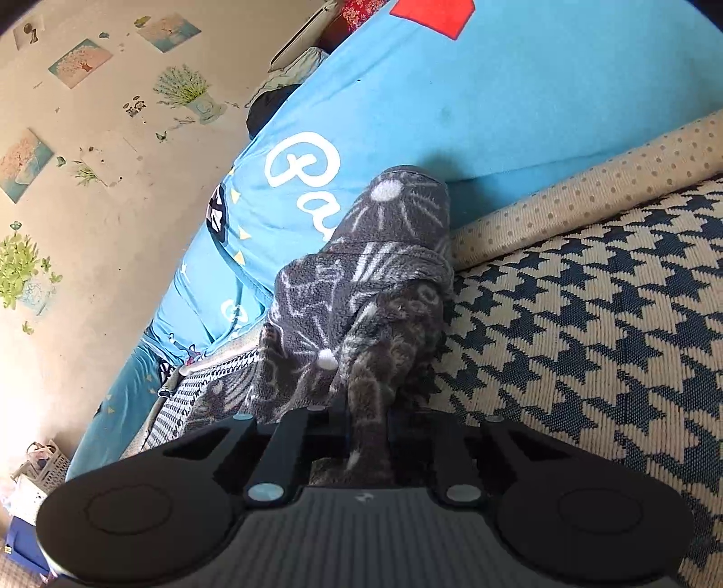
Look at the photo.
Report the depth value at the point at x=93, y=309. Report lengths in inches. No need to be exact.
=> The estimated depth of the point at x=93, y=309 from the camera is 43 inches.
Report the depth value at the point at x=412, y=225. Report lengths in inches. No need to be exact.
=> The estimated depth of the point at x=412, y=225 from the camera is 6 inches.
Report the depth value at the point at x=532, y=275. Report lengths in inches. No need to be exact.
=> The estimated depth of the point at x=532, y=275 from the camera is 6 inches.
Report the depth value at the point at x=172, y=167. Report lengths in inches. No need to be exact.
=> The estimated depth of the point at x=172, y=167 from the camera is 50 inches.
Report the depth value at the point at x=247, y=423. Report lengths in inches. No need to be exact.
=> The estimated depth of the point at x=247, y=423 from the camera is 3 inches.
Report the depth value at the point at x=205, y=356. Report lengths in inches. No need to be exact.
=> The estimated depth of the point at x=205, y=356 from the camera is 24 inches.
